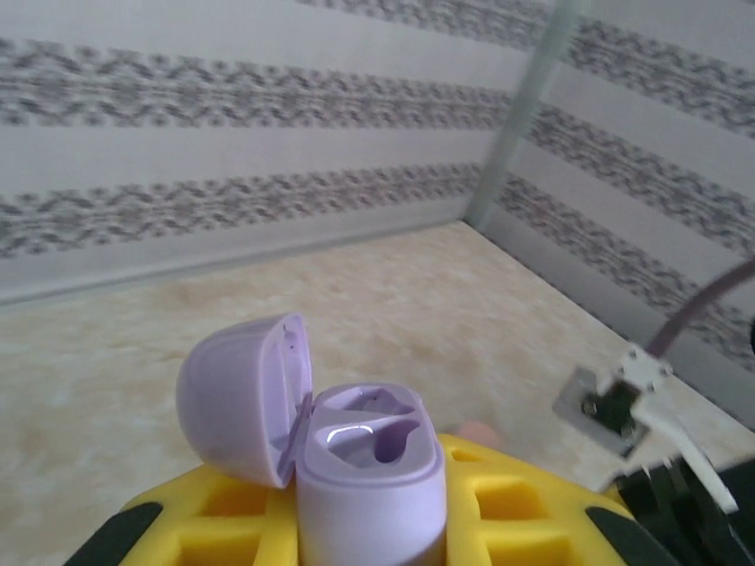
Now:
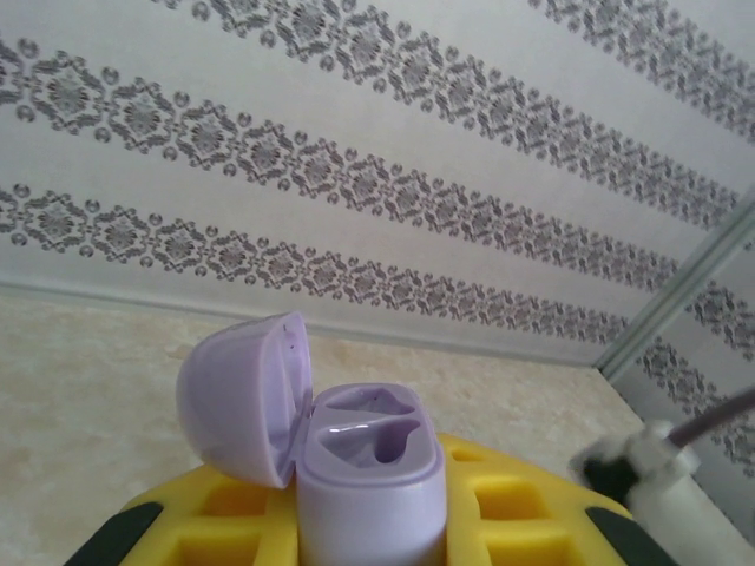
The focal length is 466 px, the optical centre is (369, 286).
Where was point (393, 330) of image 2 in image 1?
[242, 250]
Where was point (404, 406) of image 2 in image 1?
on the gripper
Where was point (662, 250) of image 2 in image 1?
[490, 83]
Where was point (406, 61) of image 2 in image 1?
out of view
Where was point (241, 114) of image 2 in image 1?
out of view
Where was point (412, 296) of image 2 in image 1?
[247, 207]
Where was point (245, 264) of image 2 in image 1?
[20, 232]
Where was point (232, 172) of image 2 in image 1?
out of view
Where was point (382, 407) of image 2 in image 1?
on the gripper
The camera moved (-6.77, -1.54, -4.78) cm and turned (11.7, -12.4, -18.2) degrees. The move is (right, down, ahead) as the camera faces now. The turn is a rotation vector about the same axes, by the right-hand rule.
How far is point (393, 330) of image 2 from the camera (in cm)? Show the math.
Same point in image 1: (242, 250)
Lens distortion: small
Corrected for the turn = (242, 250) rotated by (-11.7, 12.4, 18.2) degrees = (347, 323)
Disparity in x = 347 - 393 = -46 px
Pixels from centre = 347 - 369 = -22 px
Depth = (focal length × move right - pixels from centre × move ahead) / disparity = (466 × (-6.77) - (-22) × (-4.78)) / (-46) = (-3154.82 - 105.16) / (-46) = -3259.98 / (-46) = 70.9 cm
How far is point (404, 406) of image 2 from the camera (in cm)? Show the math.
Same point in image 1: it moves with the camera, so can't triangulate
Estimated depth ≈ 8.0 cm
